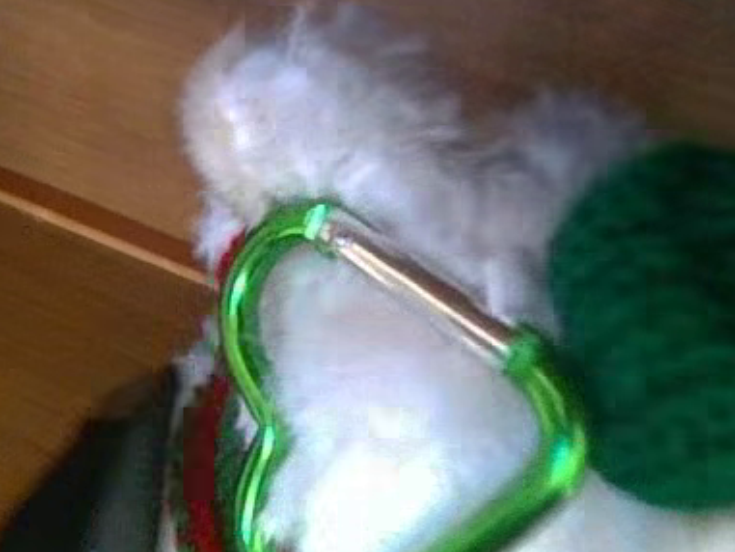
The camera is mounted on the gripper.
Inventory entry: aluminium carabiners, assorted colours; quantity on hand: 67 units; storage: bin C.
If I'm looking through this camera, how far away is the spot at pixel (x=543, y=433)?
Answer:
70mm.
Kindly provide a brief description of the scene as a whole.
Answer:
A shiny green heart-shaped carabiner with a silver gate lies against a fluffy white object in a slightly blurred close-up. A rounded, dark green object with a yarn-like texture is at the right, while a red strip and a dark shape appear at the lower left. Brown wood is visible behind them.
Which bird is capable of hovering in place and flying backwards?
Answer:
The hummingbird
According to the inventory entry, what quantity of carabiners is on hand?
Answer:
67 units
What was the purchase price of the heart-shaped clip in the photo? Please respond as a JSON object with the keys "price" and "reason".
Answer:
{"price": null, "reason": "The purchase price cannot be determined from the photo."}
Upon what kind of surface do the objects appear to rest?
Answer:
A brown wooden surface
